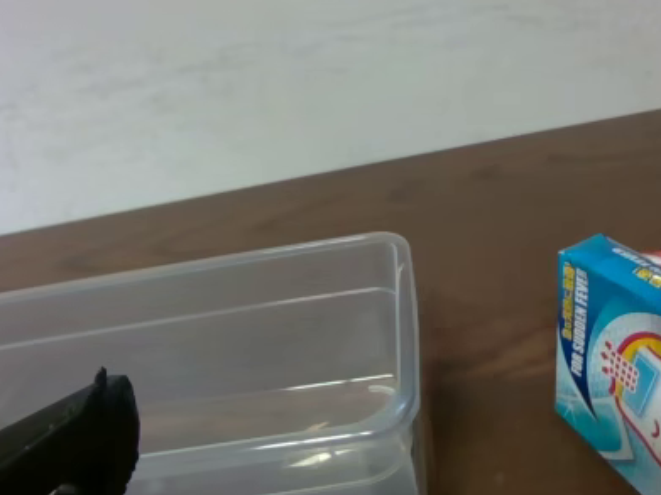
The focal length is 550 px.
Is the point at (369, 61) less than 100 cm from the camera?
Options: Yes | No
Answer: Yes
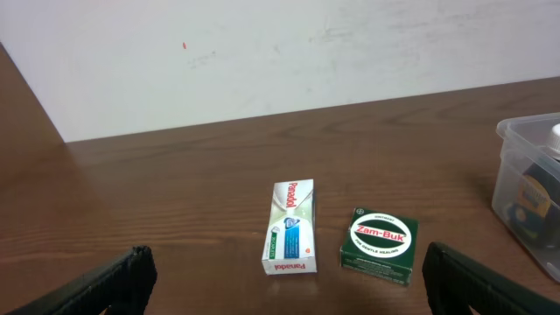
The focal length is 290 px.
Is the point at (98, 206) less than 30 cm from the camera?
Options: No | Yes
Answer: No
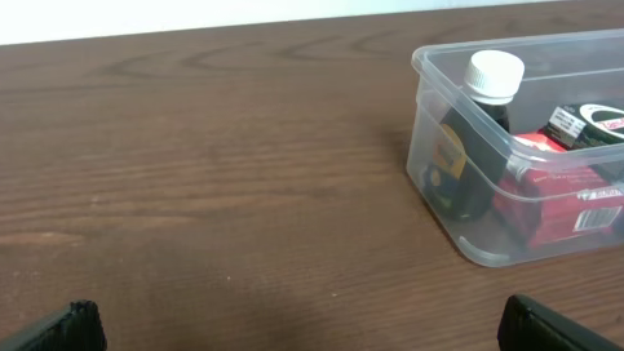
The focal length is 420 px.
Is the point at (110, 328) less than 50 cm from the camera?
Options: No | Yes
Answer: Yes
